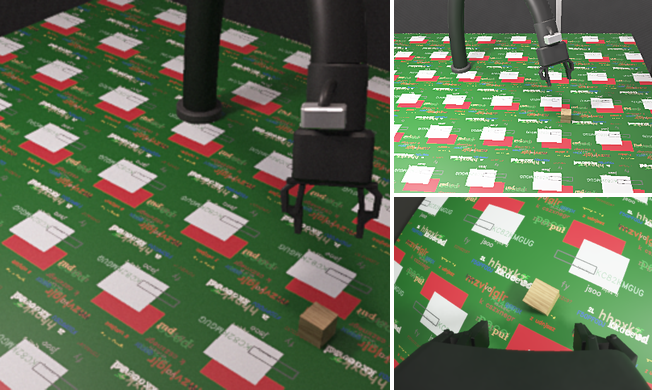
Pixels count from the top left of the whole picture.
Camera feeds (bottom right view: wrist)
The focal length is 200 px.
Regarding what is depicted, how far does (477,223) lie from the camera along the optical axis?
13.39 inches

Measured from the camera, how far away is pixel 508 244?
1.040 ft

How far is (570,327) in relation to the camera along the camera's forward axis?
0.270 meters

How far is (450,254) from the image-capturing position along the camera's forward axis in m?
0.337

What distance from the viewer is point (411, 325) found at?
32.3 centimetres

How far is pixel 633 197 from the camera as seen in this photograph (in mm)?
292

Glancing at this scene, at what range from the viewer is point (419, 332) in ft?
1.039

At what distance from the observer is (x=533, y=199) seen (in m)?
0.329
